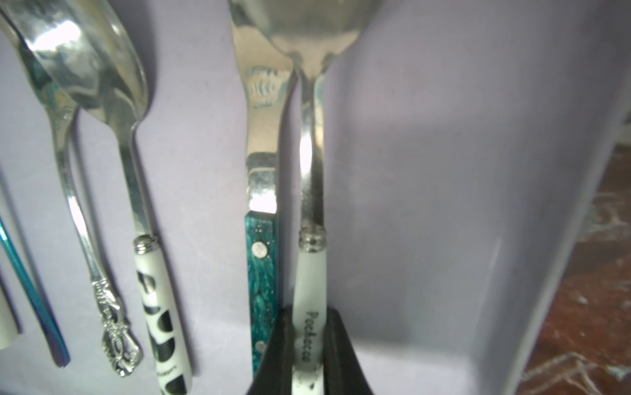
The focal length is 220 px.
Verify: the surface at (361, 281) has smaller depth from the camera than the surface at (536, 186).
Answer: No.
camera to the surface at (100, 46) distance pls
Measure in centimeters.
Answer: 7.0
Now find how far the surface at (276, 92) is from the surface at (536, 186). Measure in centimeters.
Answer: 8.4
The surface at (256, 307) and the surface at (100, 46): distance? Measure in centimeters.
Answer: 9.9
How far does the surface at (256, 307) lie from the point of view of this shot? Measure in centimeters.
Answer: 8.9
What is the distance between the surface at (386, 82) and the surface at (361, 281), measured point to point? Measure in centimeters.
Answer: 6.8
